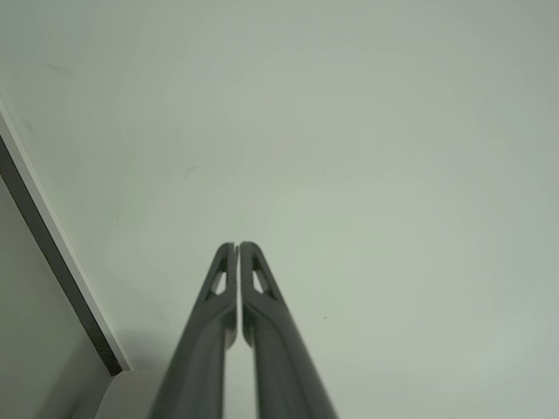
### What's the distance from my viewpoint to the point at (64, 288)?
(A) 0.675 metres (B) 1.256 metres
A

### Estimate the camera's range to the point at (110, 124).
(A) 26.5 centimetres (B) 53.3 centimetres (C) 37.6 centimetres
B

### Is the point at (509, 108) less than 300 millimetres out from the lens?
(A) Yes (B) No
B

